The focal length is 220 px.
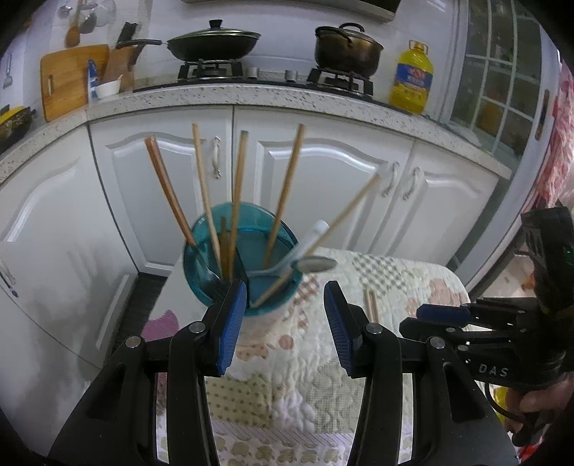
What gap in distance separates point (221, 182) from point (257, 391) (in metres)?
0.467

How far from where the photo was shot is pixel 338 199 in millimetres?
566

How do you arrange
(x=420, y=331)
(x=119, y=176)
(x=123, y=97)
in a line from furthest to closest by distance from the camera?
(x=119, y=176)
(x=123, y=97)
(x=420, y=331)

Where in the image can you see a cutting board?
(70, 79)

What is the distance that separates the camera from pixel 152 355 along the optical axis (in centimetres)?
6.4

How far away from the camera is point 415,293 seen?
341mm

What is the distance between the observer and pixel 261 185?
54.2cm

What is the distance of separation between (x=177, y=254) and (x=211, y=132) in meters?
0.466

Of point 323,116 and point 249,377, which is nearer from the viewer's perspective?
point 249,377

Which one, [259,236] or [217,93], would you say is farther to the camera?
[217,93]

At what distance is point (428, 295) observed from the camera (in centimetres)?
34.0

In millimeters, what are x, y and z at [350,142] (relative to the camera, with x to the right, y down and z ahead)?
(152, -211, 461)

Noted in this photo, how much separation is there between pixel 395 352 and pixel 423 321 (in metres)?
0.106

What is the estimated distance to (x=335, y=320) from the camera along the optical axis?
0.311ft

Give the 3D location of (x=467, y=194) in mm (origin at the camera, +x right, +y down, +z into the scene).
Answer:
(607, -133, 532)

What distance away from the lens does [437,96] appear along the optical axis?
2.481 feet

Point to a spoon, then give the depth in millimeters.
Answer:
(316, 264), 196 millimeters

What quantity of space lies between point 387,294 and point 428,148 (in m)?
0.395

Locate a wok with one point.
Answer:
(212,43)

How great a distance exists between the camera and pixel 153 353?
6.5 centimetres

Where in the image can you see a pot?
(346,50)

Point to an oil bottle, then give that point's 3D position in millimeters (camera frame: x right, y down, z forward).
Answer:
(411, 79), at (521, -635, 624)
